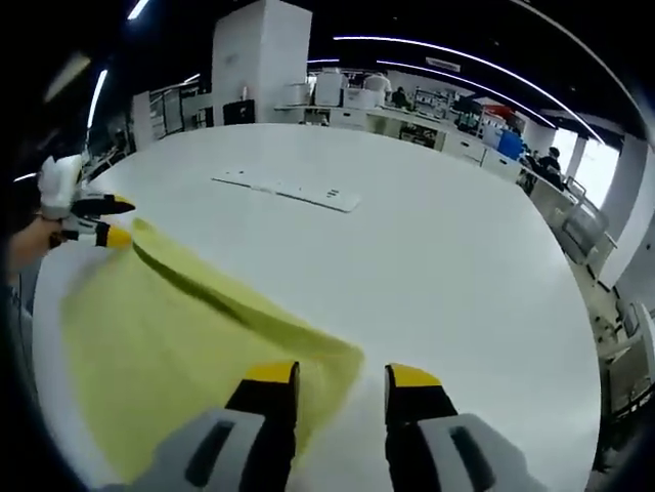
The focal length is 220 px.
Along the camera's viewing axis, the white strip at 288,191 is 0.31 m out.
From the viewpoint, point 245,199 is farther than point 415,334 by approximately 0.13 m.
The distance from the camera to point 426,319 comes out to 0.17 m.
